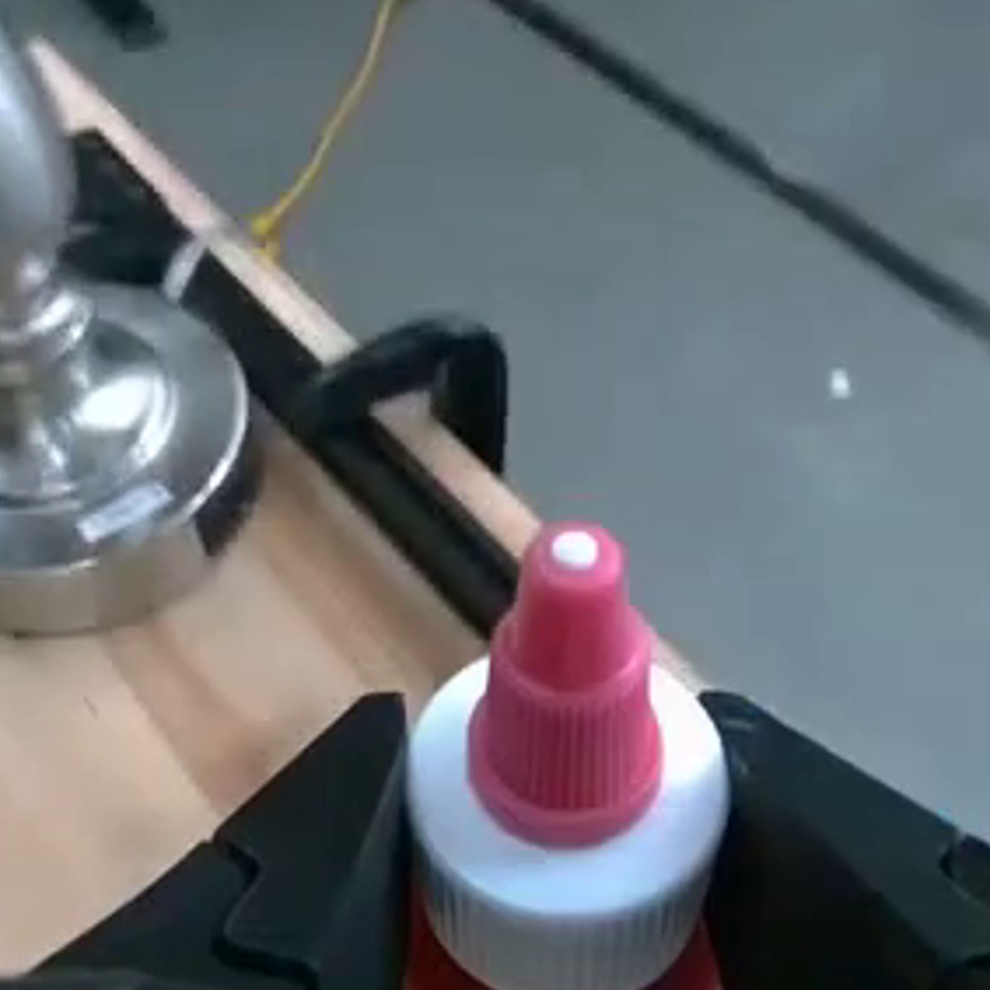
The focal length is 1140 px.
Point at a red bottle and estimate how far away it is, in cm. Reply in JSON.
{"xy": [561, 781], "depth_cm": 8.1}
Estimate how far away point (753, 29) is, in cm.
216.3
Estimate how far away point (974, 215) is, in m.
1.84
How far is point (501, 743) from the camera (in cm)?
8.3
